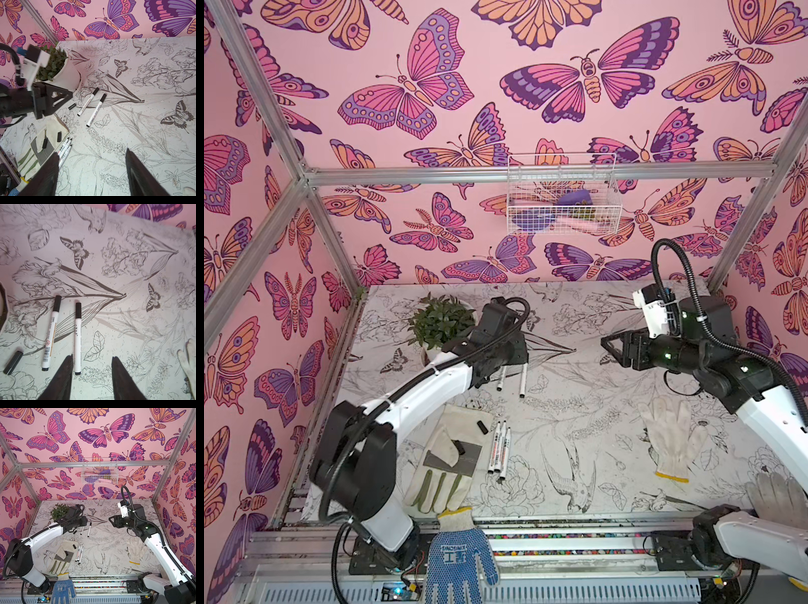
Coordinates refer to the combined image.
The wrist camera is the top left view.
Is the pot at 67,75 left or right of the gripper, and by how much? (Unit: cm) Round it.
9 cm left.
Along the gripper's pointing direction, how far is the fingertip plane from the pot at 67,75? (Unit: cm) Round it.
About 37 cm.
